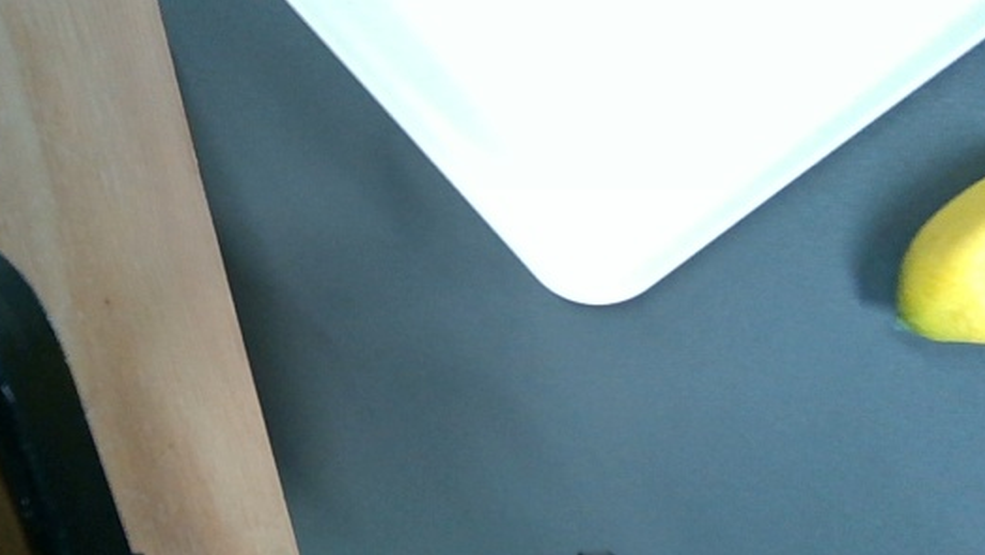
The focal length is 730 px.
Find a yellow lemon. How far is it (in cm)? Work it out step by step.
Pixel: (946, 279)
Opposite edges: (945, 204), (945, 339)
Apparent size = 339 - 204 = 135 px
Real size: about 5.2 cm
Depth = focal length * real size / apparent size = 730 * 5.2 / 135 = 28.1 cm
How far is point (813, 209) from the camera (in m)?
0.303
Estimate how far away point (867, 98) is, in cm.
28.0
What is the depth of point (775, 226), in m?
0.309
